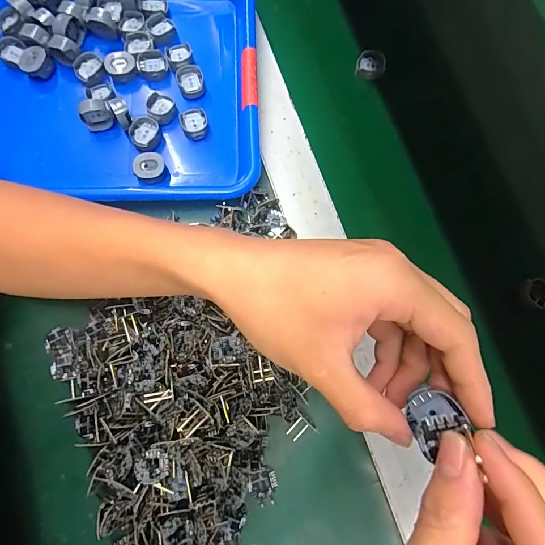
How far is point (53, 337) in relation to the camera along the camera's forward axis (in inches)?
12.40

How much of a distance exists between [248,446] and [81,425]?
0.432 feet

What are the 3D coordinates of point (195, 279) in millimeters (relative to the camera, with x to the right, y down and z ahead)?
(-38, 3, 183)

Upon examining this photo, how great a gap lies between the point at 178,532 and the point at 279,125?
353mm

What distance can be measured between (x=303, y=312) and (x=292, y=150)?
24.4 centimetres

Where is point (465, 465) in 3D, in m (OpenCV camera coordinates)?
(0.073, 0.073, 0.140)

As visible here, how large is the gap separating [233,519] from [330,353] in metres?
0.210

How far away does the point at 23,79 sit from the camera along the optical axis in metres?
0.365

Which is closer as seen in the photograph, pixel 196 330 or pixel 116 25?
pixel 196 330

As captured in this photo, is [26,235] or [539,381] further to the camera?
[539,381]

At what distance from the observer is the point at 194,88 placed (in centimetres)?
35.8

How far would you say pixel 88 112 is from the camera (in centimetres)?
33.9

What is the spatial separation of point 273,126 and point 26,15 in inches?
10.19

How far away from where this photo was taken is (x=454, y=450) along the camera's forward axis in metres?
0.145

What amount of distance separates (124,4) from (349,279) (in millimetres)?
388

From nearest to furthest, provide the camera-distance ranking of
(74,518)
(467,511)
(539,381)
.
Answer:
(467,511), (74,518), (539,381)

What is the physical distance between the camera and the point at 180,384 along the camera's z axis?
0.274 metres

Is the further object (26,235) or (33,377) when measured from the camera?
(33,377)

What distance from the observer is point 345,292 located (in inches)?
5.95

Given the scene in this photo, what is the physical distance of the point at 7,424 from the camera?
0.312m

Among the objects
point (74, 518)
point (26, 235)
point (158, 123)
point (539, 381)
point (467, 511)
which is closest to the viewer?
point (467, 511)

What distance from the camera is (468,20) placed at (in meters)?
1.068

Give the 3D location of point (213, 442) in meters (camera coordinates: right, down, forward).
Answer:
(-0.044, 0.127, 0.279)
